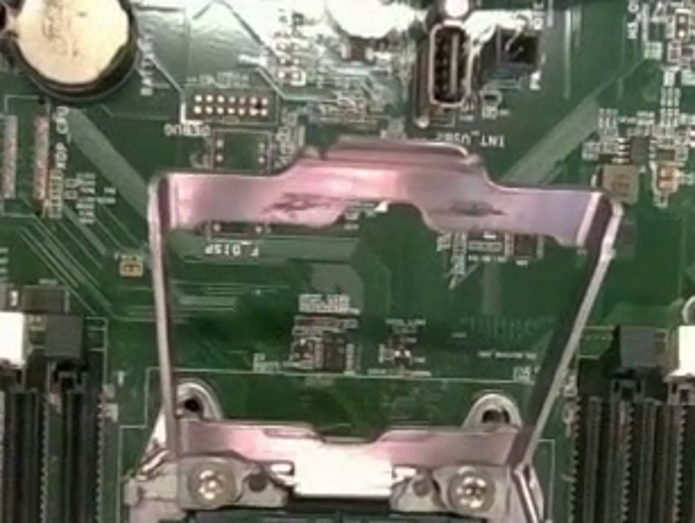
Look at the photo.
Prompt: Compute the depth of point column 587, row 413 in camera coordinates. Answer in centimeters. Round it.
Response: 17

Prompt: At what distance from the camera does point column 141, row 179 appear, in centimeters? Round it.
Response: 16

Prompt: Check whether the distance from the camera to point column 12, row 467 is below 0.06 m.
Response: No

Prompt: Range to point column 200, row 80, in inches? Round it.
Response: 7

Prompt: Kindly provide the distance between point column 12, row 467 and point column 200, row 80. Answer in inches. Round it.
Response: 3

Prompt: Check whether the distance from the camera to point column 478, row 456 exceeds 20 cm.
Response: No

